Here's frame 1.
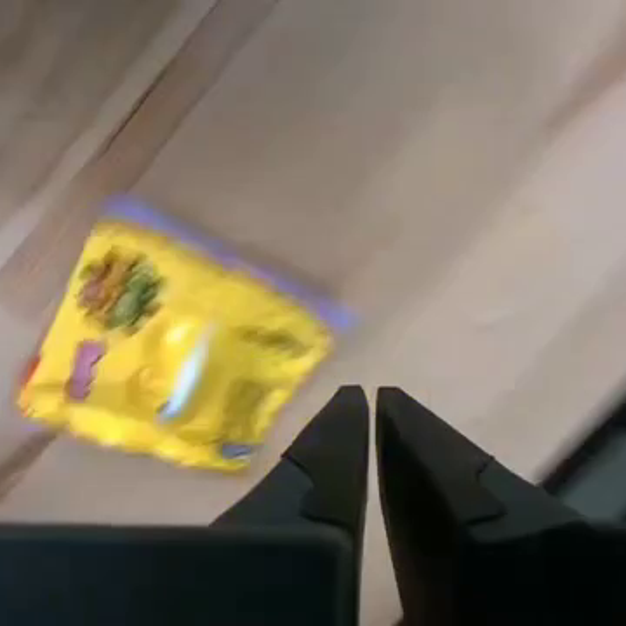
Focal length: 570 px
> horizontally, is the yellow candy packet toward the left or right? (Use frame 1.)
left
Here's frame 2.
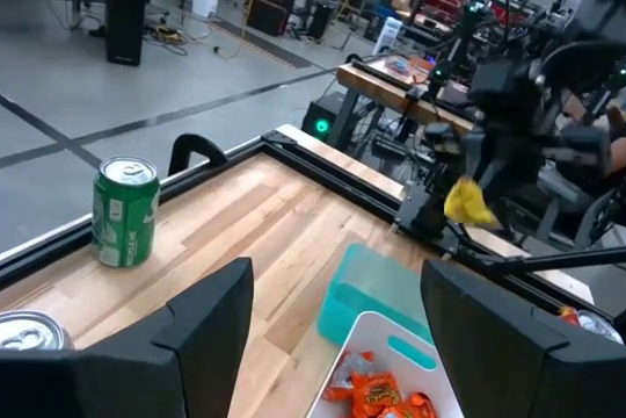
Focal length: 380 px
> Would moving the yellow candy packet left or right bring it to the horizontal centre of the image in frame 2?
left
